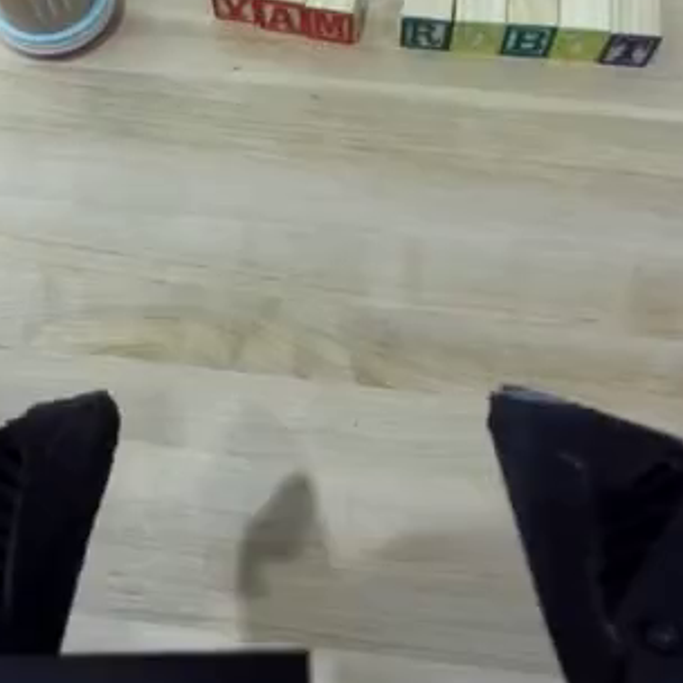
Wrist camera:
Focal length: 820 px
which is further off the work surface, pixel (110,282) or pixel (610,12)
Pixel (610,12).

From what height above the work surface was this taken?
Roughly 43.7 centimetres.

